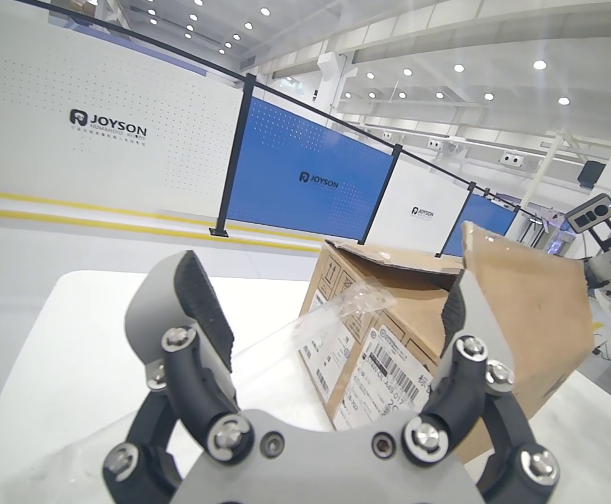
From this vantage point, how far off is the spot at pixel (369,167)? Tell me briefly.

Approximately 2.48 m.

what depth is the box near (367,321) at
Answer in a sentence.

The depth is 0.25 m.

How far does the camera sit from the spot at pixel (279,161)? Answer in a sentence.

The camera is 2.17 m from the spot at pixel (279,161).

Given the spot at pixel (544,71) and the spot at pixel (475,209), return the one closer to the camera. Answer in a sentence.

The closer one is the spot at pixel (475,209).

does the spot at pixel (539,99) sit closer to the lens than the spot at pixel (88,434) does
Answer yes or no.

No.

